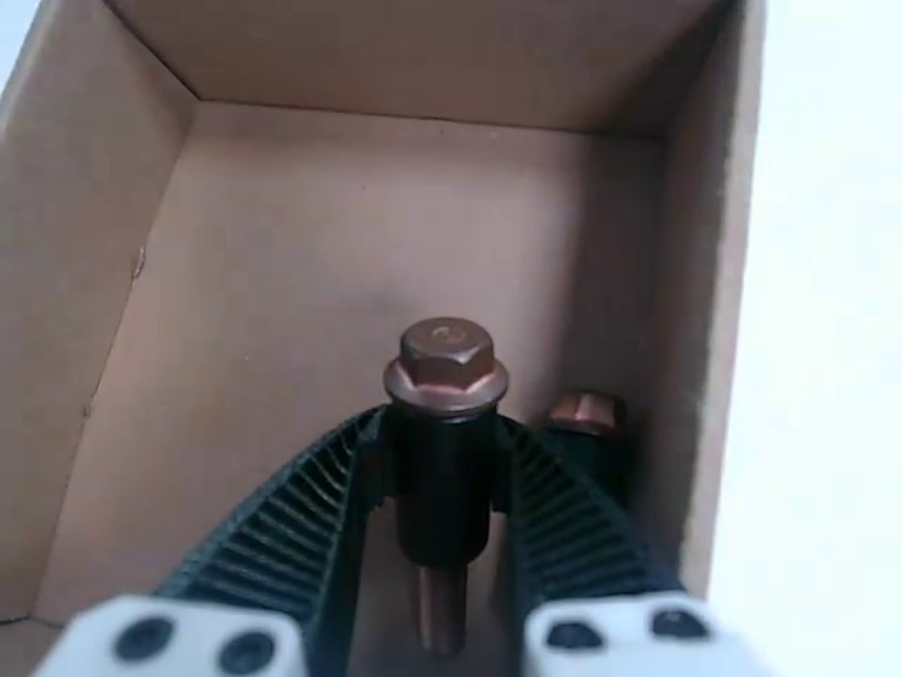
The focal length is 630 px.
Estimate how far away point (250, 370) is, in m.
0.168
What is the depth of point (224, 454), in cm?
16.2
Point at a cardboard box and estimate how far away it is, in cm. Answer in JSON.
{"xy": [323, 268], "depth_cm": 17.2}
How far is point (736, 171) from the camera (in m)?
0.108
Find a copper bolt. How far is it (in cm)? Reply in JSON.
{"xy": [447, 360], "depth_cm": 11.1}
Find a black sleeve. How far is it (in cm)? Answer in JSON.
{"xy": [439, 488], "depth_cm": 12.0}
